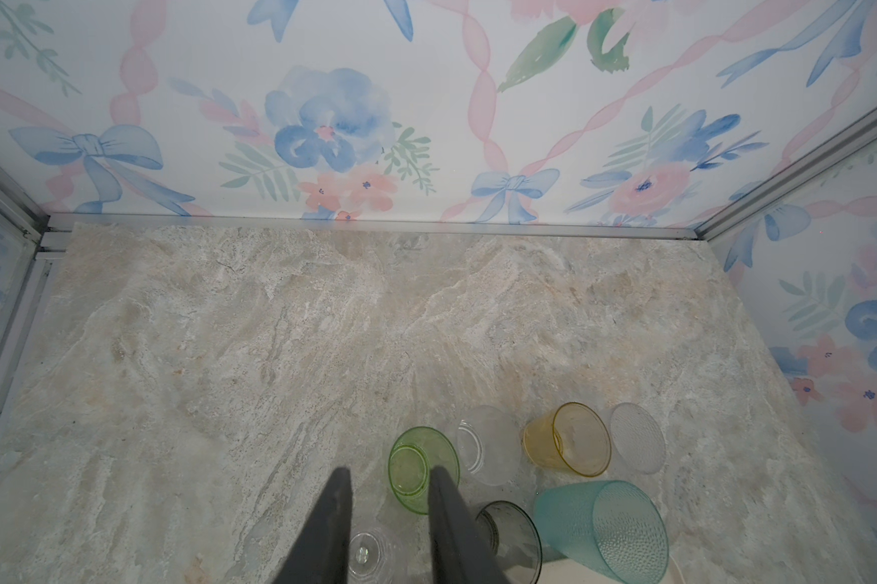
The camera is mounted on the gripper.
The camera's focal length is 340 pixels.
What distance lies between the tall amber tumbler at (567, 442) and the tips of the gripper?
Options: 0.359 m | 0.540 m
0.359 m
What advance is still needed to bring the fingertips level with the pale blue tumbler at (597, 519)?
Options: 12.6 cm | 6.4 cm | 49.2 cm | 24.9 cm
12.6 cm
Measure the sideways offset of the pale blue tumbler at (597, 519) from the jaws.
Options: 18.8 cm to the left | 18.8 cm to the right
18.8 cm to the right
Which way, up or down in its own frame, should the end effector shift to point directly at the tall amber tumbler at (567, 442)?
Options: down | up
down
